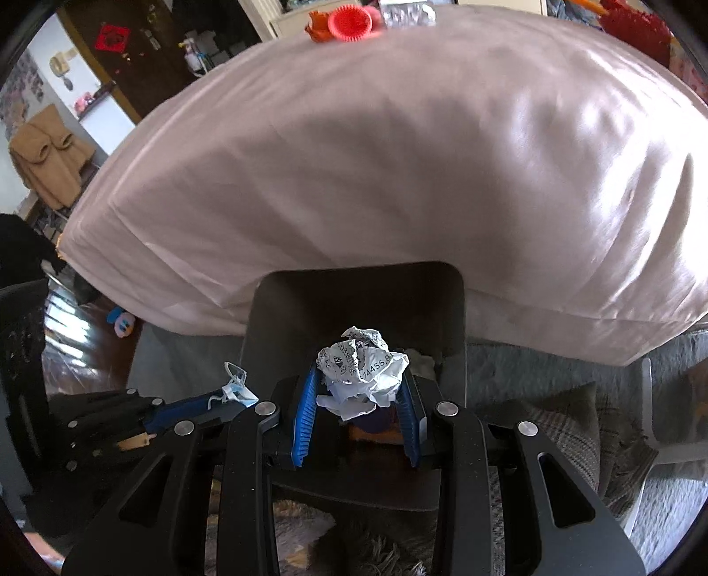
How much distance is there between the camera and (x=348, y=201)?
0.474 feet

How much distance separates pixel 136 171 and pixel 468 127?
24.0 centimetres

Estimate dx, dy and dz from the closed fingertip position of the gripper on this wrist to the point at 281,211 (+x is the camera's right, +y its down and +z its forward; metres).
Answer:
(-0.045, -0.085, 0.028)

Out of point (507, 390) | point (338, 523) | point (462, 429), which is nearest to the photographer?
point (462, 429)

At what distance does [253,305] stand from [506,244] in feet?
0.716

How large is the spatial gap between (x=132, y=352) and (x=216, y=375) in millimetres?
411

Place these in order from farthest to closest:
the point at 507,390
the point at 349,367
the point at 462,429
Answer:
the point at 507,390
the point at 349,367
the point at 462,429

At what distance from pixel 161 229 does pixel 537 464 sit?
0.882 feet

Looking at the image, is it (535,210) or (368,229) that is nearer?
(535,210)

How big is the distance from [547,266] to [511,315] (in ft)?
0.297

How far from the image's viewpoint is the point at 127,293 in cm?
31.6

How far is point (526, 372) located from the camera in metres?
0.343

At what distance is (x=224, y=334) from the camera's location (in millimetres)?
380

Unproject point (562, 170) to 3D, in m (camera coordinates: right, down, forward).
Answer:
(0.090, -0.052, 0.083)

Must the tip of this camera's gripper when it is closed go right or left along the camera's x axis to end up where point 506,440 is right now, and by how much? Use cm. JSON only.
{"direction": "right", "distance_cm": 4.5}

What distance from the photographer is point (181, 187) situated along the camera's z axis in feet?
0.459

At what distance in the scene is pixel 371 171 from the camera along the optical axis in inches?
4.71

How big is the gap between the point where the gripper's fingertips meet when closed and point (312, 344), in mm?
225

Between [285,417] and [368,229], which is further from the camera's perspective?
[368,229]

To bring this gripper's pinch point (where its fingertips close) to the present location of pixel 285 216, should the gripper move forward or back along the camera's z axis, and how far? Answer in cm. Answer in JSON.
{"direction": "forward", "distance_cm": 3.3}

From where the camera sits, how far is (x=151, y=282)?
0.274m

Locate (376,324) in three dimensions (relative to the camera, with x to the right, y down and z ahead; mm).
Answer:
(29, 42, 347)

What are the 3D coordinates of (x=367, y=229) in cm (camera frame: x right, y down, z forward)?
(0.8, -3.9, 16.9)

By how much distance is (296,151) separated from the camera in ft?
0.373

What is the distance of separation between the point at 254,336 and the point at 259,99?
0.197m

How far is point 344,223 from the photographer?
0.166 meters

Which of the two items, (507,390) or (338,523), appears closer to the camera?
(338,523)
